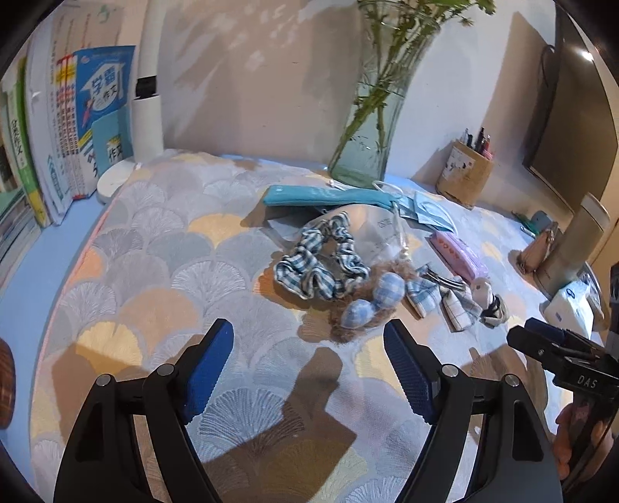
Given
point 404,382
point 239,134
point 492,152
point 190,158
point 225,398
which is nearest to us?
point 404,382

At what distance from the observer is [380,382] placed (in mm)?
134

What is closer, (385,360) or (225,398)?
(225,398)

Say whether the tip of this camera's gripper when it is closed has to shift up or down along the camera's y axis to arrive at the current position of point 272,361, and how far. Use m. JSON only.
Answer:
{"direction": "down", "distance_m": 0.028}

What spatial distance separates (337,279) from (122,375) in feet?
0.499

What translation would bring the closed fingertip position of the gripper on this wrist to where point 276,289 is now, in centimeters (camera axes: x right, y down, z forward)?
(-2.3, -1.1, 4.3)

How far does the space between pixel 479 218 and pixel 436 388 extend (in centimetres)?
43.4

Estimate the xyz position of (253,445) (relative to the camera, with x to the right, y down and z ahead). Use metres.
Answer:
(-0.028, 0.099, 0.094)

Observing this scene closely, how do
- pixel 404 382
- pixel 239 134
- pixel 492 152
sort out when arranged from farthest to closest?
pixel 492 152 → pixel 239 134 → pixel 404 382

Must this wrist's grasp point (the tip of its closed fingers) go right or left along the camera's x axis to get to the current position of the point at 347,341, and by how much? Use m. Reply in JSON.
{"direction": "right", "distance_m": 0.028}

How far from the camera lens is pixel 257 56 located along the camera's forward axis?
253 mm

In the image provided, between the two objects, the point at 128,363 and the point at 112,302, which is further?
the point at 112,302

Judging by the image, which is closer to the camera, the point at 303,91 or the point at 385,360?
the point at 385,360

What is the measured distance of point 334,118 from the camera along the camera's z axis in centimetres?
34.2

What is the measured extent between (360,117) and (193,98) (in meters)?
0.260

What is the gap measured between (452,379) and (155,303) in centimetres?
17.4

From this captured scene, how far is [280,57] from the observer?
10.24 inches

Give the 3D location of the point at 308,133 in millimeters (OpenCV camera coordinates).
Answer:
(2, -207, 358)

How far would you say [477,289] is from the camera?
0.182m

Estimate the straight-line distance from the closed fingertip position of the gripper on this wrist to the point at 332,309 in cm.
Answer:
4.4

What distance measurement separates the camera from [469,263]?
0.215 m

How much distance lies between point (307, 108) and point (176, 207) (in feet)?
0.842

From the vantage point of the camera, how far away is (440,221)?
0.273 meters

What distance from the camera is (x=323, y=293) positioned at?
0.149 metres

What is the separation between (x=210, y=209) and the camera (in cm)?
22.6

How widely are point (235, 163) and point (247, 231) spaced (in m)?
0.165

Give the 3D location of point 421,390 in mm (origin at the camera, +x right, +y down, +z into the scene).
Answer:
(41, 47, 68)
